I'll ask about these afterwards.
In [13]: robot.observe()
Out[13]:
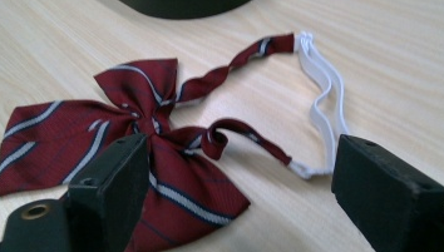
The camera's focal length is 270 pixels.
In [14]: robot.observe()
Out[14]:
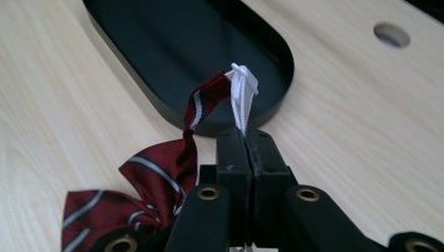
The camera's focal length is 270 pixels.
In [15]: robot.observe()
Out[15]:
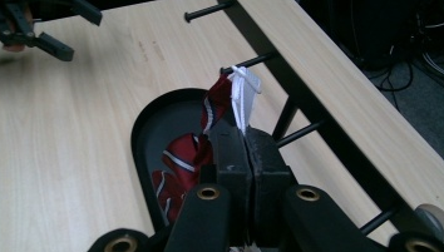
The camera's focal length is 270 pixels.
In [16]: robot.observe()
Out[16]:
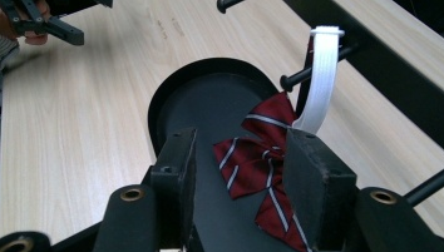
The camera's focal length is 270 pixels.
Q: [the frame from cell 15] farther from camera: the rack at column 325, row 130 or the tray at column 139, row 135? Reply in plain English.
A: Ranking the rack at column 325, row 130 and the tray at column 139, row 135 by depth, the farther comes out as the tray.
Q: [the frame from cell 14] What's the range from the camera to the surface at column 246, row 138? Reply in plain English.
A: From the lens, the surface at column 246, row 138 is about 9.7 centimetres away.
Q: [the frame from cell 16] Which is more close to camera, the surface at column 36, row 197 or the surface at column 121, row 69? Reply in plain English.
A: Between the surface at column 36, row 197 and the surface at column 121, row 69, the lens is nearest to the surface at column 36, row 197.
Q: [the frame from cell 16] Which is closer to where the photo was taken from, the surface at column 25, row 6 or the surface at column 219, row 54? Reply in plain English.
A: Out of the surface at column 25, row 6 and the surface at column 219, row 54, closest to the camera is the surface at column 25, row 6.
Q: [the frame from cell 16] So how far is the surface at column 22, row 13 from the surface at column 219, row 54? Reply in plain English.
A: The vector from the surface at column 22, row 13 to the surface at column 219, row 54 has a length of 25.0 centimetres.
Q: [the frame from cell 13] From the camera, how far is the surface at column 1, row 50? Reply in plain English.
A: The camera depth at the surface at column 1, row 50 is 22.5 centimetres.
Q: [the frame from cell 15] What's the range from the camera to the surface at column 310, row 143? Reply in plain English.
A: The z-distance from the camera to the surface at column 310, row 143 is 39.3 centimetres.
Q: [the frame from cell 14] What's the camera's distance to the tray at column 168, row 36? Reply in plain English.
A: From the lens, the tray at column 168, row 36 is about 32.5 centimetres away.
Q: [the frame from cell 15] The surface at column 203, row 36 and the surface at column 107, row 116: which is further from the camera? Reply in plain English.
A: Between the surface at column 203, row 36 and the surface at column 107, row 116, the more distant from the lens is the surface at column 203, row 36.
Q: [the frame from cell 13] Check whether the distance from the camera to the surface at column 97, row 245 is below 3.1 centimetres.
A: no
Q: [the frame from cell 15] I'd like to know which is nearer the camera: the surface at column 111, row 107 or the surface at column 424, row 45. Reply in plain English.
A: Of the surface at column 111, row 107 and the surface at column 424, row 45, nearest the camera position is the surface at column 111, row 107.
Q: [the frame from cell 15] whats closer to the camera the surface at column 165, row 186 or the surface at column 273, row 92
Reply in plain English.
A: Checking the surface at column 165, row 186 against the surface at column 273, row 92, the one with less depth is the surface at column 165, row 186.
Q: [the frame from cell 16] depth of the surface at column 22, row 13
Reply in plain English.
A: Measured from the camera, the surface at column 22, row 13 is 31.5 centimetres away.
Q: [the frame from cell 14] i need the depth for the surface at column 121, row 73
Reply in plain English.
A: Looking through the camera, the surface at column 121, row 73 is about 29.2 centimetres away.
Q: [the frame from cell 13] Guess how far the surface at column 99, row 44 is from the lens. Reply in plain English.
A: The camera is separated from the surface at column 99, row 44 by 22.0 centimetres.
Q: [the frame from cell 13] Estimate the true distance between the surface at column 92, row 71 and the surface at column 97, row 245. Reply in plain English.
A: The distance from the surface at column 92, row 71 to the surface at column 97, row 245 is 17.0 centimetres.
